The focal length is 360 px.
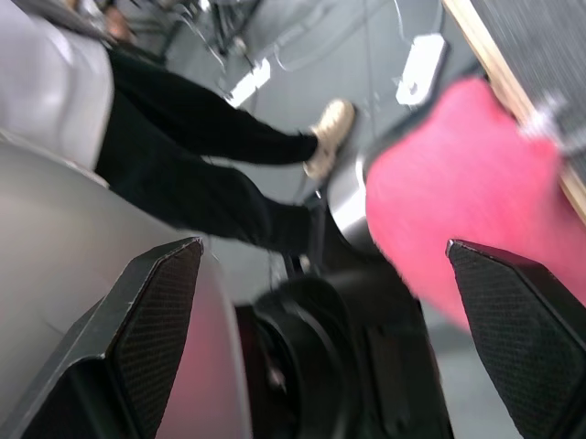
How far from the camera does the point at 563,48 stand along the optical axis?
9.8 centimetres

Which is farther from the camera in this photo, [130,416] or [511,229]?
[511,229]

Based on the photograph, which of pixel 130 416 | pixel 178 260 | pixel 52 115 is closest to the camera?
pixel 130 416

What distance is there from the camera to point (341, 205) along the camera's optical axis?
0.965 ft

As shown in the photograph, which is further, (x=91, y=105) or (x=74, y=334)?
(x=91, y=105)

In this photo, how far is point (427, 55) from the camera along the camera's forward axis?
93.1cm

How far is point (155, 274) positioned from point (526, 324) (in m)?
0.08

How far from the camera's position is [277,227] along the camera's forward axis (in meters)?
0.86

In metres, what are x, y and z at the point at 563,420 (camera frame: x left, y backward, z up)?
(-0.049, -0.064, -0.037)

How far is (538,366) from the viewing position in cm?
7.0

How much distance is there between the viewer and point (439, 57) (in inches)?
35.68

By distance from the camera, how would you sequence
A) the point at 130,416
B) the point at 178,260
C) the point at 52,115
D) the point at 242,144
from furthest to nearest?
the point at 242,144 > the point at 52,115 > the point at 178,260 > the point at 130,416

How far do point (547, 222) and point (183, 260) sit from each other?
0.10 m

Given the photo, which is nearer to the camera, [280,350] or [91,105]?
[280,350]

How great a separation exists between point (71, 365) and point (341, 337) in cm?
13.9

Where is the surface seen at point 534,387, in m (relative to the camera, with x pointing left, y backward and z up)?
(-0.048, -0.071, -0.034)

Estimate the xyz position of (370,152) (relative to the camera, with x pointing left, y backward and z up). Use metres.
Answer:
(-0.070, -0.324, 0.058)

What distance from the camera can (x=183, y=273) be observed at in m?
0.09

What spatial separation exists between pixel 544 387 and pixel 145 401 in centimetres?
7.7

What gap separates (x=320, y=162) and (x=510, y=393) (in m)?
1.06

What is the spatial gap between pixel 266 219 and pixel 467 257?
753mm

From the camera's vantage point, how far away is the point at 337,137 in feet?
3.60

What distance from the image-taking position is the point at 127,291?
7.1cm
